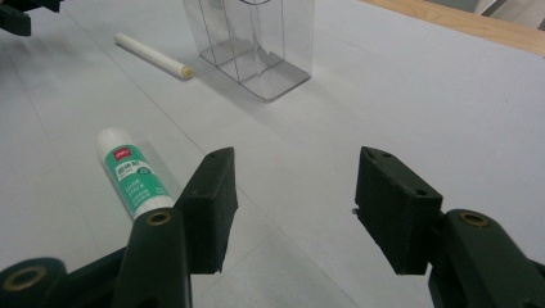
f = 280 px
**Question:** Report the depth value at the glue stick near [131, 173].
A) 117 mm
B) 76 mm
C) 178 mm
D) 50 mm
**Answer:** C)

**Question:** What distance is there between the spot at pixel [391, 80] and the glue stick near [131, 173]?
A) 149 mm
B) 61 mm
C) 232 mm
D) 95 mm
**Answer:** C)

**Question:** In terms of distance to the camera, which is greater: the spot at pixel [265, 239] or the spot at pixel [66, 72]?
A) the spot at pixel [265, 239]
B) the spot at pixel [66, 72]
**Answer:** B)

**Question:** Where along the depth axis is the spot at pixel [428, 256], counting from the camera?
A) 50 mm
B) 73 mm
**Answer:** B)

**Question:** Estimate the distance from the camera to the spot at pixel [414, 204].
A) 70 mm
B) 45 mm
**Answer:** A)

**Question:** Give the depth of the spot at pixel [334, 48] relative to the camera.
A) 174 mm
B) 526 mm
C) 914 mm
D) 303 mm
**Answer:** D)

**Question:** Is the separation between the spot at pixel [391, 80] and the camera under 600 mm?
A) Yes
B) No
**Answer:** A)

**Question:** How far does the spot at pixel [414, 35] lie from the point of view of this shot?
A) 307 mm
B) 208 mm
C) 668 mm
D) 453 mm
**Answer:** A)

